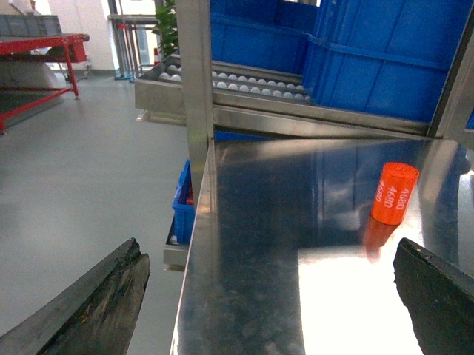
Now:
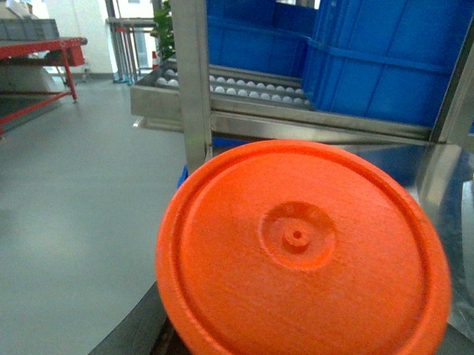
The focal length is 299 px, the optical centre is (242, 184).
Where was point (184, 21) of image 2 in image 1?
[188, 17]
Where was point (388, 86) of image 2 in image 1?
[387, 82]
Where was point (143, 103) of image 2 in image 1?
[147, 96]
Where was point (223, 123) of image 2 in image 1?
[225, 116]
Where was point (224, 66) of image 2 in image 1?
[226, 62]
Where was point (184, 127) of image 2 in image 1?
[187, 121]
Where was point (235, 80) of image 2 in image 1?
[237, 76]
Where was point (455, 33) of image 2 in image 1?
[452, 30]
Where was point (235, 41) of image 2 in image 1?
[237, 38]
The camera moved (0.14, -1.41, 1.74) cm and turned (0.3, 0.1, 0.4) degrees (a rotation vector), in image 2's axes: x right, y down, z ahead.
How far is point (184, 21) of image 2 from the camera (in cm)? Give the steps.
Match in image 1: (188, 17)
Lens distortion: small
Without the rotation = (188, 17) rotated by (-0.3, -0.1, -0.4) degrees = (186, 19)
Disparity in x = 186 - 184 = 2 px, too small to triangulate
Depth by eye ≈ 59.1 cm
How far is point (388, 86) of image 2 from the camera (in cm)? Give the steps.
Match in image 1: (387, 82)
Lens distortion: small
Without the rotation = (387, 82) rotated by (-0.3, -0.1, -0.4) degrees = (385, 83)
Disparity in x = 385 - 388 = -3 px, too small to triangulate
Depth by eye ≈ 76.2 cm
